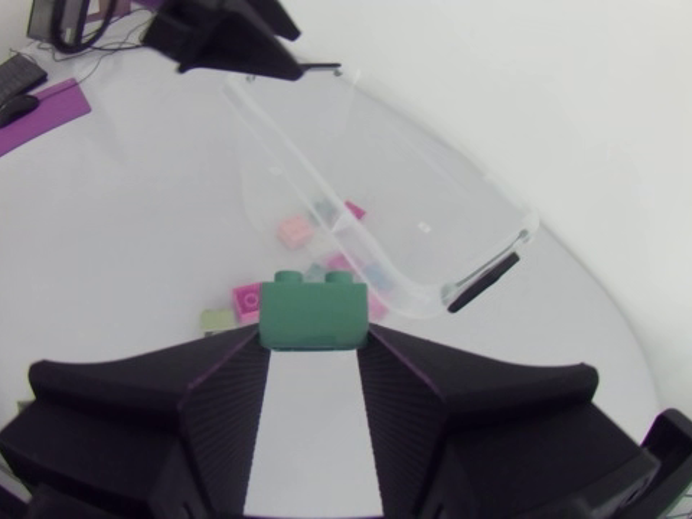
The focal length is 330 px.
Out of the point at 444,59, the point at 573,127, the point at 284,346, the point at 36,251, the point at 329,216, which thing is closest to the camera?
the point at 284,346

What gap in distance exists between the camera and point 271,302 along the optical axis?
0.096 metres

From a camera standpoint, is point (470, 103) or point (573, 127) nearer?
point (573, 127)

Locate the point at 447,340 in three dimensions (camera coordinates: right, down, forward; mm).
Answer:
(121, 97, 368)

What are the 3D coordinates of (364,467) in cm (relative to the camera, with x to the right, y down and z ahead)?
(2.0, 19.4, 26.1)

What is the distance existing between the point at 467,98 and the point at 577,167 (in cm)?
26.0

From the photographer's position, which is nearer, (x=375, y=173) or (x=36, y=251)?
(x=36, y=251)

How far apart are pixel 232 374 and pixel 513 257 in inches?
9.41

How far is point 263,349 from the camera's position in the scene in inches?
3.79

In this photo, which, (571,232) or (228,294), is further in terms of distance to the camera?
(571,232)

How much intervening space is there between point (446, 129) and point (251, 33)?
0.586 m

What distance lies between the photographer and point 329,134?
40.3 cm

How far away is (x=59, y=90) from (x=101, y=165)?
1.259 feet

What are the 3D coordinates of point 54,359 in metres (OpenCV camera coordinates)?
(-0.288, 0.107, 0.219)

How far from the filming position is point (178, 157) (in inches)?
16.78

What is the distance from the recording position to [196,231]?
1.188 ft

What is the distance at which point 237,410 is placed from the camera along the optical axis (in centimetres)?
6.9

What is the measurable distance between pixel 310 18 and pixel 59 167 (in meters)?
0.696

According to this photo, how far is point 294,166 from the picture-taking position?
0.213 metres

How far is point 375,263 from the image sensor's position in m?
0.176

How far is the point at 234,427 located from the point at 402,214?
1.448ft

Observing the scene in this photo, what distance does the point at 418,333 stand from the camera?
0.363m

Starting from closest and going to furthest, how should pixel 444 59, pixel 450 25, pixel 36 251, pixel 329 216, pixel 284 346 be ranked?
pixel 284 346 → pixel 329 216 → pixel 36 251 → pixel 450 25 → pixel 444 59
